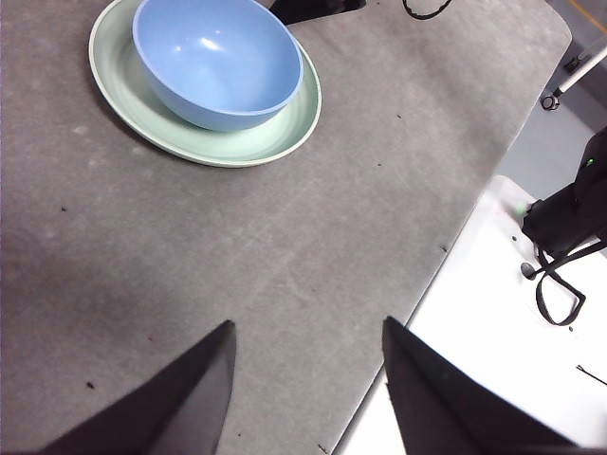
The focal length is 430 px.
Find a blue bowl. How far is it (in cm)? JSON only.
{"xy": [222, 61], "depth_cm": 41.5}
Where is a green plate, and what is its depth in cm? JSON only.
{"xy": [266, 142], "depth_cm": 39.3}
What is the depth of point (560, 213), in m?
0.45
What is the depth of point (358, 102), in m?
0.47
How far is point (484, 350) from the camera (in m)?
0.39
